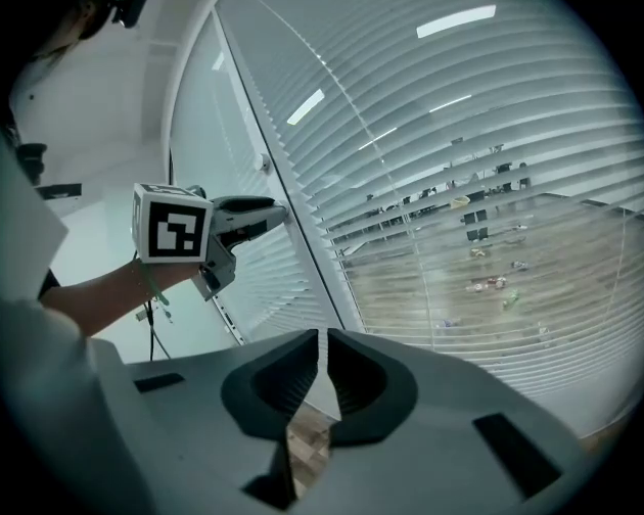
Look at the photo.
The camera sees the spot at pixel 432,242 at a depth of 18.2 centimetres.
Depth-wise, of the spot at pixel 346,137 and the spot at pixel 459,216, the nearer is the spot at pixel 459,216.
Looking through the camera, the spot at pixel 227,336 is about 189.8 centimetres away.
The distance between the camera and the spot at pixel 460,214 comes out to 14.9 centimetres.
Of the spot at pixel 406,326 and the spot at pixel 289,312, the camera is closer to the spot at pixel 406,326.
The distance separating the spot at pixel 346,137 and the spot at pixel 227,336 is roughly 258.4 centimetres.
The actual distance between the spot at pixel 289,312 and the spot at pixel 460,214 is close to 48.4 centimetres.
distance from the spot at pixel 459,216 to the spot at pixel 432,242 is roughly 4.9 centimetres
